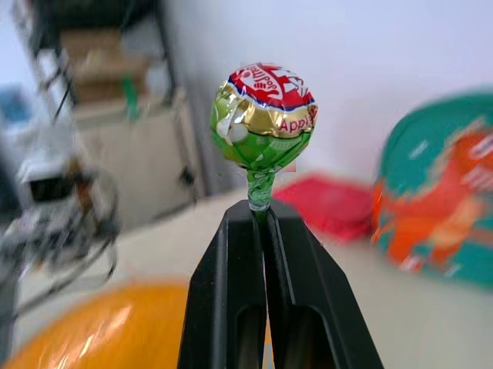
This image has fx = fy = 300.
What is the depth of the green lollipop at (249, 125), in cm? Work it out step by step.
Real size ≈ 2.6 cm
Edge pixels: (213, 102), (296, 156)
Size in the image = √((296 − 213)² + (156 − 102)²) = 99 px
Distance from the camera = focal length × real size ÷ size in the image = 300 × 2.6 ÷ 99 = 7.9 cm
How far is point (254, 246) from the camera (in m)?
0.070
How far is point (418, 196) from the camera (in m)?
0.445
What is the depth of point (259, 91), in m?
0.074
